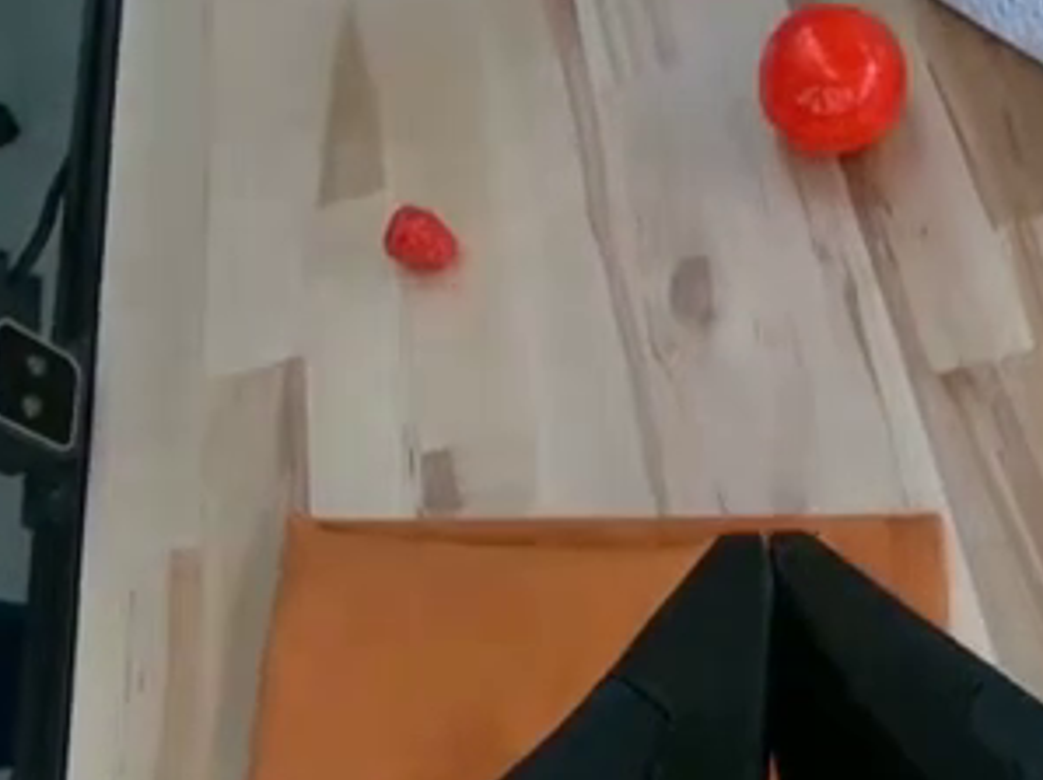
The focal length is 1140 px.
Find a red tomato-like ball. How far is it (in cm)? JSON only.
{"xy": [831, 71], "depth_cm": 40.5}
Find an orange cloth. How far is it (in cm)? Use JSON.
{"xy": [456, 624], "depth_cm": 37.2}
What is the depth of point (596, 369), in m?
0.418
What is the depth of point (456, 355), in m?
0.433
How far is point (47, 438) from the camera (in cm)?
42.6
